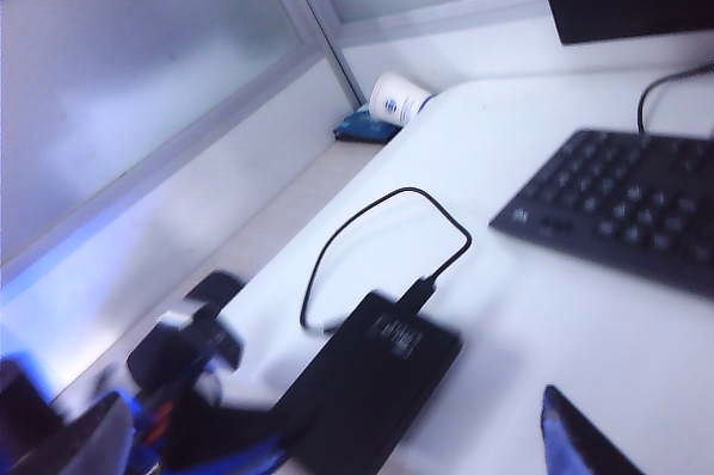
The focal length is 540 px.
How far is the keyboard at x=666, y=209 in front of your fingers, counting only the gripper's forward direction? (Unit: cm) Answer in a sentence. In the pointing direction, the distance still to close between the jaws and the keyboard at x=666, y=209 is 25.1 cm.
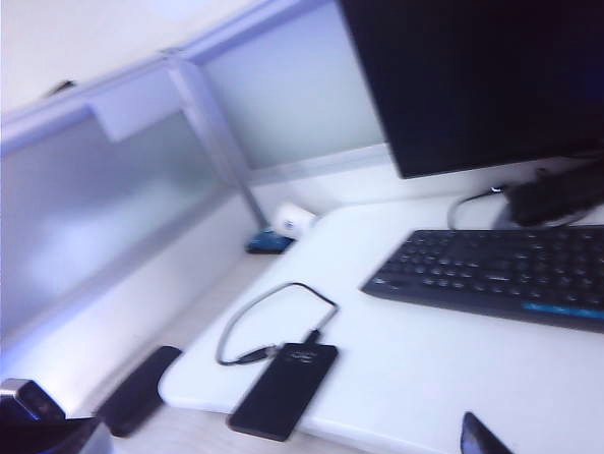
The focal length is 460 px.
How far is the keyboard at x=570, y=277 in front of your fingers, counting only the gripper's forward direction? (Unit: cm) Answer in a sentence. In the pointing direction, the distance still to close between the jaws and the keyboard at x=570, y=277 is 30.4 cm.
